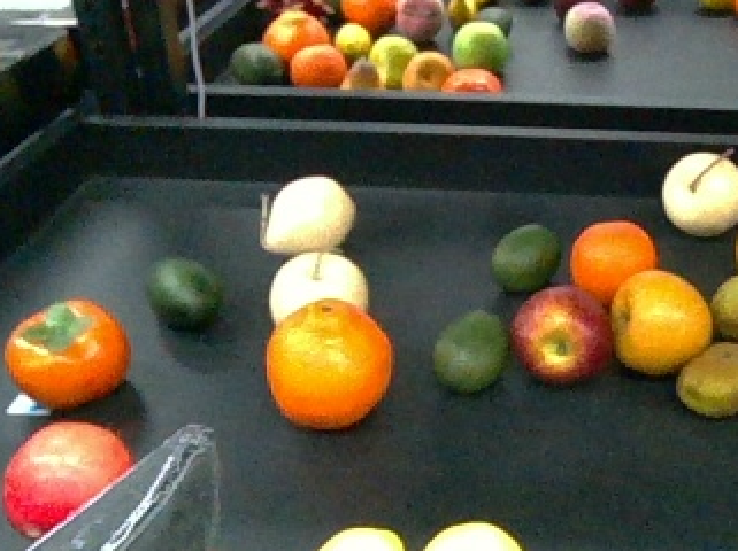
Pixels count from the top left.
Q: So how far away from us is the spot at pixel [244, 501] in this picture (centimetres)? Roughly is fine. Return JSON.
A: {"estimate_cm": 68}
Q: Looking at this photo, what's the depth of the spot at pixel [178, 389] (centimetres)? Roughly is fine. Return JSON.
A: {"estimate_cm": 79}
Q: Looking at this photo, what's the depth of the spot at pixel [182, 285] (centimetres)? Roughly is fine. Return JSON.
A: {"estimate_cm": 84}
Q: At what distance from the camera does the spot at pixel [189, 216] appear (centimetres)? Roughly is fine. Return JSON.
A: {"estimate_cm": 105}
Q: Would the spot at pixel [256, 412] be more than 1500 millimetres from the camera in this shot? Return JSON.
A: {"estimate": false}
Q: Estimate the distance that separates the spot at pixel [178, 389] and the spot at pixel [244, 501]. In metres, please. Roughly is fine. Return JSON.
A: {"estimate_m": 0.15}
